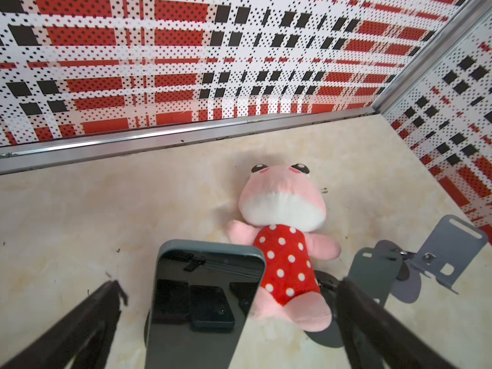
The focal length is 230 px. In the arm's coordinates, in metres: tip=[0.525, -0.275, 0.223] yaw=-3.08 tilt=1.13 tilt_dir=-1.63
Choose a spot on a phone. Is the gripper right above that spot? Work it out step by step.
Phone: pixel (208, 275)
Where the gripper would land: (197, 318)
Gap right in the image ≈ 0.001 m
Gap up in the image ≈ 0.019 m
Image right, in the arm's axes = (cos(yaw), sin(yaw)) = (cos(-3.08), sin(-3.08)) = (-0.998, -0.062)
Image up, in the arm's axes = (-sin(yaw), cos(yaw)) = (0.062, -0.998)
Move = gap right × image right + gap up × image up = 0.001 × (-0.998, -0.062) + 0.019 × (0.062, -0.998) = (0.000, -0.019) m
Target = tip + move = (0.525, -0.275) + (0.000, -0.019) = (0.525, -0.294) m
Length of the move = √(0.000² + (-0.019)²) = 0.019 m
Lined up (within 0.02 m)? 0.019 < 0.02, so yes
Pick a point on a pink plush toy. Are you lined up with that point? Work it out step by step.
Pink plush toy: pixel (282, 207)
Where the gripper would land: (197, 318)
Gap right in the image ≈ 0.102 m
Gap up in the image ≈ 0.113 m
Image right, in the arm's axes = (cos(yaw), sin(yaw)) = (cos(-3.08), sin(-3.08)) = (-0.998, -0.062)
Image up, in the arm's axes = (-sin(yaw), cos(yaw)) = (0.062, -0.998)
Move = gap right × image right + gap up × image up = 0.102 × (-0.998, -0.062) + 0.113 × (0.062, -0.998) = (-0.095, -0.119) m
Target = tip + move = (0.525, -0.275) + (-0.095, -0.119) = (0.430, -0.394) m
Length of the move = √((-0.095)² + (-0.119)²) = 0.152 m
Lined up (within 0.02 m)? 0.152 ≥ 0.02, so no
